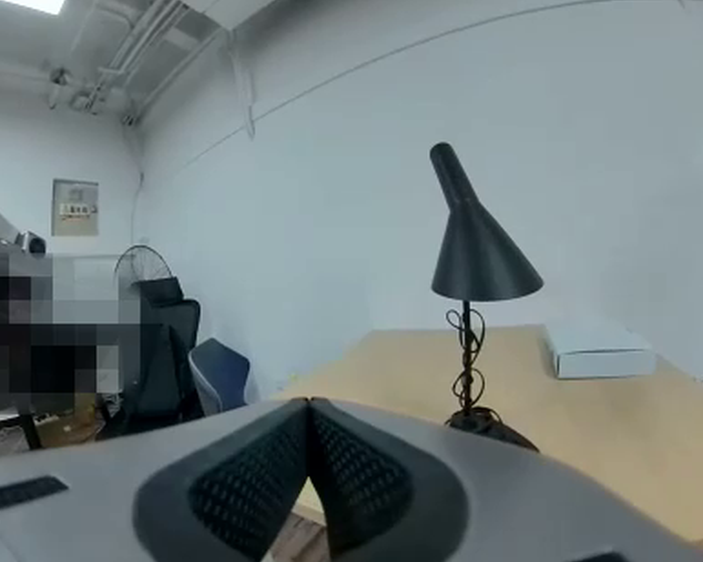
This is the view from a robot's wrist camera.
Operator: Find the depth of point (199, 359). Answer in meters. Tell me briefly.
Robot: The z-distance from the camera to point (199, 359) is 0.98 m.
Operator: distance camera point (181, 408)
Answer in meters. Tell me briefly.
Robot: The depth at point (181, 408) is 1.09 m.
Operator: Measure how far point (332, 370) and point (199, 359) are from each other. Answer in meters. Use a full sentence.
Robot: The real-world distance between point (332, 370) and point (199, 359) is approximately 0.56 m.
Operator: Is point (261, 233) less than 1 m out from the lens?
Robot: No.
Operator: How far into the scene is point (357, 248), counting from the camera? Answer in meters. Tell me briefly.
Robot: Along the camera's viewing axis, point (357, 248) is 1.38 m out.
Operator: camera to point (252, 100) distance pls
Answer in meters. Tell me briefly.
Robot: Point (252, 100) appears at a camera distance of 1.62 m.
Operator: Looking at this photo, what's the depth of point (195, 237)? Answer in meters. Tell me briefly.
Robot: Point (195, 237) lies at roughly 1.99 m from the camera.
